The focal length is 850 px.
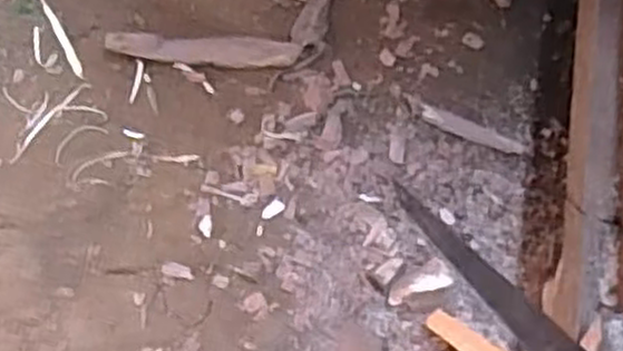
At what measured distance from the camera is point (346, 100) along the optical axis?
75.7cm

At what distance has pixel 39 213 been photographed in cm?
70.9

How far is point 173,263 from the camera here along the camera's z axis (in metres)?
0.689

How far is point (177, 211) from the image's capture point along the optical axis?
71.2 cm

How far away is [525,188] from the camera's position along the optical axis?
2.437ft

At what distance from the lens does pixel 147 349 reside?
0.655m

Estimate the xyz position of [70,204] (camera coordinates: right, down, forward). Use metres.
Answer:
(-0.205, 0.025, 0.714)

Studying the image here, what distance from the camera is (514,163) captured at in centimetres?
75.2

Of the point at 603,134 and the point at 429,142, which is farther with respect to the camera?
the point at 429,142

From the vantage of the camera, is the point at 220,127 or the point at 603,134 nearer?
the point at 603,134

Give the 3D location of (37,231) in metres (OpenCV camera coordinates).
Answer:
(-0.230, 0.047, 0.701)

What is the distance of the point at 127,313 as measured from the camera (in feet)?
2.185

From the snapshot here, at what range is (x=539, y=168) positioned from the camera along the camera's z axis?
0.753 meters

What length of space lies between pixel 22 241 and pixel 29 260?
1.9cm

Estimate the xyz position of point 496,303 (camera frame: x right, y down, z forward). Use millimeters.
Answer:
(109, 76, 504)

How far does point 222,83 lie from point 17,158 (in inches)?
7.54

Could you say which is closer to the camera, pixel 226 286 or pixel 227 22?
pixel 226 286

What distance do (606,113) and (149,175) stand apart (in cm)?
37.3

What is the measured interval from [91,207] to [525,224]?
36.9cm

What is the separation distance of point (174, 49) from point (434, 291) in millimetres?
316

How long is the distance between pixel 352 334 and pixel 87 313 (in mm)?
213
